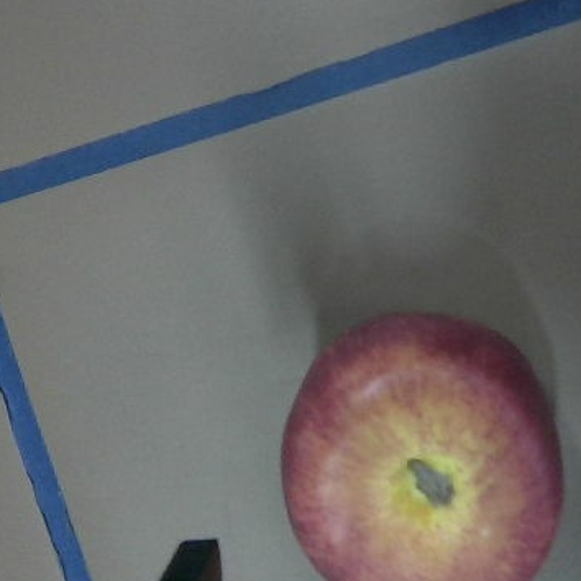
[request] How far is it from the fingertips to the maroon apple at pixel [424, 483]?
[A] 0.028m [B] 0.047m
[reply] [A] 0.028m
